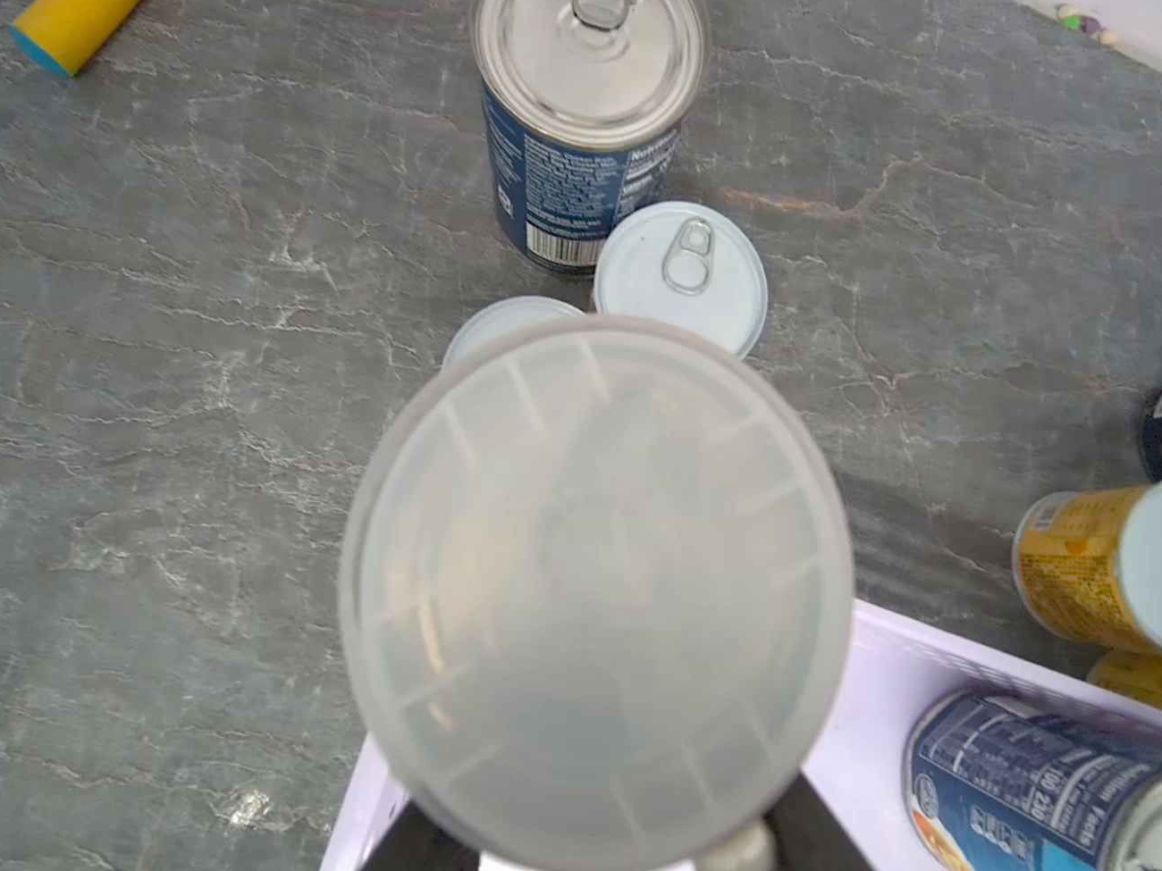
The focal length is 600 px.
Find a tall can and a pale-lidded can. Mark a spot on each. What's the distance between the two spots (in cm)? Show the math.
Tall can: at (592, 14), depth: about 21.7 cm
Pale-lidded can: at (1140, 856), depth: about 19.9 cm
Offset in the image plane: about 32.8 cm
Depth offset = 21.7 - 19.9 = 1.8 cm
Straight-line distance = sqrt(offset in the image plane^2 + depth offset^2) = sqrt(32.8^2 + 1.8^2) = 32.8 cm
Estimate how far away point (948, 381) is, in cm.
33.4
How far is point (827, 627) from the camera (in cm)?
8.0
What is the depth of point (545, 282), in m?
0.315
